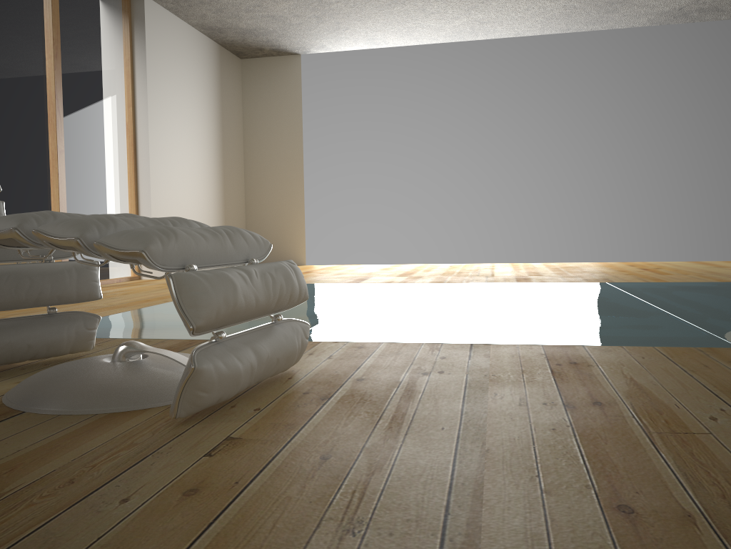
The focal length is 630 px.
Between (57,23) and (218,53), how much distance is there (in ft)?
8.16

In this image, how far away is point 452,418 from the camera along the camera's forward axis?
1.26 meters

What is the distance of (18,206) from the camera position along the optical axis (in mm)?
4172

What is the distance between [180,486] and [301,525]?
0.24m

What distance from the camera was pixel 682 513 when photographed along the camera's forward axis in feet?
2.69

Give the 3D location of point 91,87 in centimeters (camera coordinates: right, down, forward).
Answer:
(-214, -131, 495)

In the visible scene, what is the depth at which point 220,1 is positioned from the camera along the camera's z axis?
5.62 meters

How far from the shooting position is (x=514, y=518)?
81 cm

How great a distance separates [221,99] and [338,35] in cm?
145

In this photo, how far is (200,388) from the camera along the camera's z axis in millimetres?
1240

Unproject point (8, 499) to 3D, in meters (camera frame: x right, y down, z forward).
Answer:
(-0.51, 0.35, 0.91)

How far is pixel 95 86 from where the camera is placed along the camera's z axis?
5.00 metres

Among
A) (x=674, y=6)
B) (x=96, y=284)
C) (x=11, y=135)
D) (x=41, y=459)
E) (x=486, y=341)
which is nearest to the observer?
(x=41, y=459)

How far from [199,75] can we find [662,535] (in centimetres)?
640

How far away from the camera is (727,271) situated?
5083mm

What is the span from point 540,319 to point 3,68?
3678 mm

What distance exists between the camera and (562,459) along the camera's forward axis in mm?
1021

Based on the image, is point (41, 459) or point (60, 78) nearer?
point (41, 459)

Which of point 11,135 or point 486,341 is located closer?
point 486,341

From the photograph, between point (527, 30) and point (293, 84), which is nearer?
point (527, 30)

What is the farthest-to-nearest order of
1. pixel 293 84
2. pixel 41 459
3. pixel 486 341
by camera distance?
1. pixel 293 84
2. pixel 486 341
3. pixel 41 459

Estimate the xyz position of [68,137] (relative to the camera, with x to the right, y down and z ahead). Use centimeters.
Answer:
(-219, -87, 468)

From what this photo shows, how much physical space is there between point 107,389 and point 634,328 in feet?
5.93
